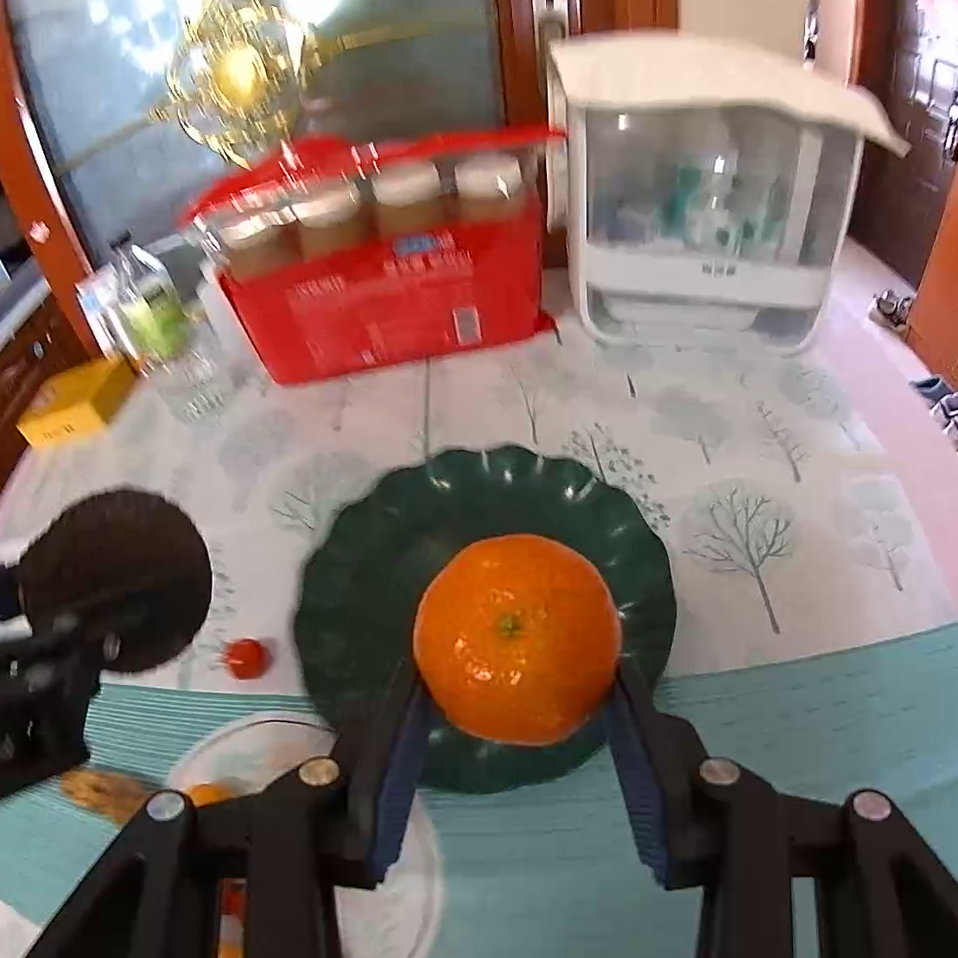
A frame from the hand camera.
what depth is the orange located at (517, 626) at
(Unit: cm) The orange located at (517, 626) sits about 10.3 cm away.
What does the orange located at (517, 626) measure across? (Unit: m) About 0.044 m across.
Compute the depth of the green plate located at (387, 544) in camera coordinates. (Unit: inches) I'd say 14.1 in.
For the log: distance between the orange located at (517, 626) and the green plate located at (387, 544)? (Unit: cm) My estimate is 27.1 cm.
